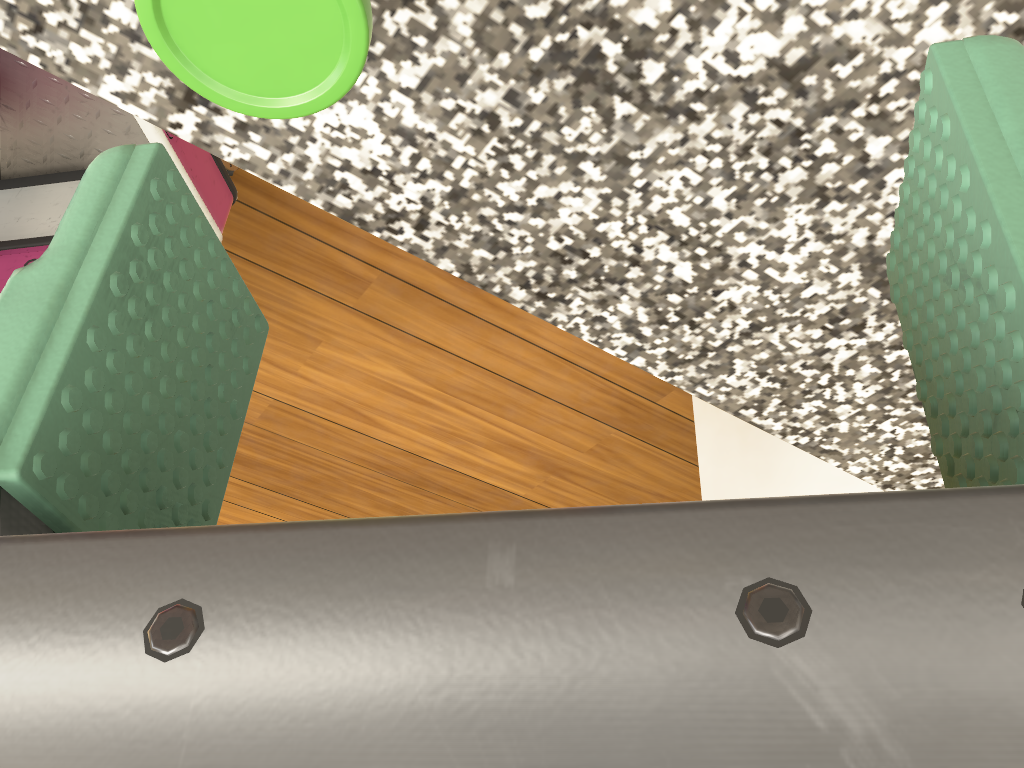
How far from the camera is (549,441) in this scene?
2222mm

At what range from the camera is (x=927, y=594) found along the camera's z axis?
0.199 ft

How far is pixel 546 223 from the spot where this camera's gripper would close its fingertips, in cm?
30.1

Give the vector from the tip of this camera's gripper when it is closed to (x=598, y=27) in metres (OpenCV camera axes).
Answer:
(0.028, -0.109, 0.218)

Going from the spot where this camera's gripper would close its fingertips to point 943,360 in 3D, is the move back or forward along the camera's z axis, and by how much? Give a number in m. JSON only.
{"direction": "back", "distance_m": 0.022}

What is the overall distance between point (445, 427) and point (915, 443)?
1.689 metres

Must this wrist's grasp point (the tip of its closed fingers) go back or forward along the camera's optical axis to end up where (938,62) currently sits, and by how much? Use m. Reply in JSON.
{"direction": "back", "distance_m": 0.025}

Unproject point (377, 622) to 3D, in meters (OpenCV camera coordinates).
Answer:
(-0.010, 0.017, 0.067)

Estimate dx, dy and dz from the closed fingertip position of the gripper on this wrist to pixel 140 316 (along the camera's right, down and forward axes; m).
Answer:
(-0.049, 0.016, -0.016)

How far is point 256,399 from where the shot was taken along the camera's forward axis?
2135 mm

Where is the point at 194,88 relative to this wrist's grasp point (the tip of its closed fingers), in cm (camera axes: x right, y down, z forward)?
(-9.8, -6.3, 14.7)

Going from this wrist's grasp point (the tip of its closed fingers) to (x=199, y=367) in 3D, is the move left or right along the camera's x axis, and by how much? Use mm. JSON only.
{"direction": "left", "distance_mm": 47}

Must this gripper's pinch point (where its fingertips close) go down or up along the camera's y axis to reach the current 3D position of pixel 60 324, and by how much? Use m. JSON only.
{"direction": "down", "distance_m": 0.018}

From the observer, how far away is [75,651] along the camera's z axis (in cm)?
7.0

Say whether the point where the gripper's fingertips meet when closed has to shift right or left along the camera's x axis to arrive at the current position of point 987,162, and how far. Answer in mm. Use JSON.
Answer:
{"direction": "right", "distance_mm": 43}

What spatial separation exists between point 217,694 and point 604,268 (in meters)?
0.395

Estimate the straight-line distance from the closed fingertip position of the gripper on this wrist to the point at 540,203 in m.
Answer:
0.293

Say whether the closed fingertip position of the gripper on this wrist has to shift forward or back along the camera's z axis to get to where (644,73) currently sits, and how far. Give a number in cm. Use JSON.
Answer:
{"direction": "forward", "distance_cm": 23.3}

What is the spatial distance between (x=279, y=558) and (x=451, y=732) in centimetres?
2.0

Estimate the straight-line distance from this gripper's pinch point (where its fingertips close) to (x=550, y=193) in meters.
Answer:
0.289
